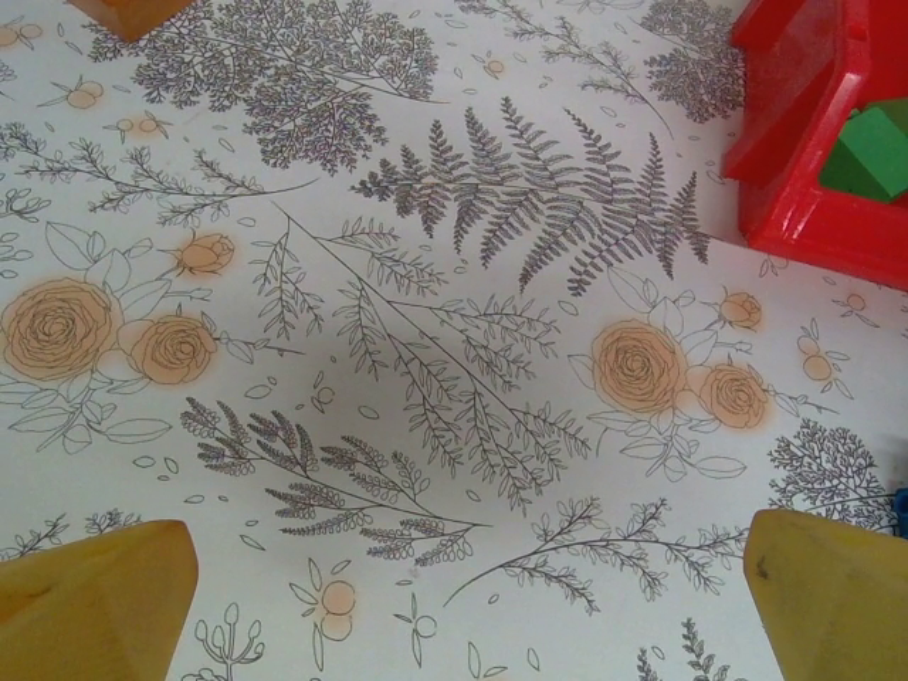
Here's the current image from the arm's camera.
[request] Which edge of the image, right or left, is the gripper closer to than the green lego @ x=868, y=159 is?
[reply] left
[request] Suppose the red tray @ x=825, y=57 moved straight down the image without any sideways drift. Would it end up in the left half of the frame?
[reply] no
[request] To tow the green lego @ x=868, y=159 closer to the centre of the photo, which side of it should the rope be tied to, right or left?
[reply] left
